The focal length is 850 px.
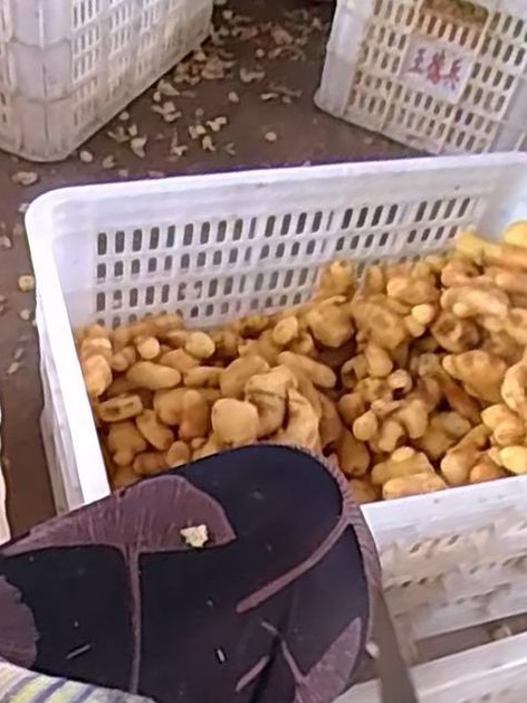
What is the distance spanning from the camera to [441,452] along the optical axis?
32.28 inches

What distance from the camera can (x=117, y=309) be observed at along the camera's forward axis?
831 mm

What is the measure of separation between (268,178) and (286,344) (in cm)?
16.1

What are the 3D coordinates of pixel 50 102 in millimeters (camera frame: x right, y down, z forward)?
(-278, -326, 1090)

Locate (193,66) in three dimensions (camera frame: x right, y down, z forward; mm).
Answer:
(-112, -457, 1346)

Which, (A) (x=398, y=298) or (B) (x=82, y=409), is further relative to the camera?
(A) (x=398, y=298)

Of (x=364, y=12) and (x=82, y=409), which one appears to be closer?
(x=82, y=409)

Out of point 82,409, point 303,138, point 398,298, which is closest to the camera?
point 82,409

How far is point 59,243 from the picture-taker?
0.740 meters

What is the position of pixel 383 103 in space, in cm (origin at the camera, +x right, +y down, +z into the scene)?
(18.4, -38.2, 130.7)

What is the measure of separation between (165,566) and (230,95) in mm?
1088

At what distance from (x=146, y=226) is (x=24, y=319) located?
0.956 feet

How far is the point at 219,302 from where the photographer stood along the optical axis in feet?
2.867

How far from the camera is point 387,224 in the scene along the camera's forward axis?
0.863 meters

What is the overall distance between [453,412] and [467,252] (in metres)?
0.169

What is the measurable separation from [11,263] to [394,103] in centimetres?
63.5

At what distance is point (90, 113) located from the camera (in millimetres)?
1198

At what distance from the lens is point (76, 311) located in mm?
808

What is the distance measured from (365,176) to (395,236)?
0.327 feet

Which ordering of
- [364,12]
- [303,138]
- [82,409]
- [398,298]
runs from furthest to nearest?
[303,138], [364,12], [398,298], [82,409]

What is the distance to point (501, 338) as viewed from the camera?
0.848 meters

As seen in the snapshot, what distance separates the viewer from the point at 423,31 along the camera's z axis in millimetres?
1217

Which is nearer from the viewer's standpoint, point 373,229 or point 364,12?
point 373,229
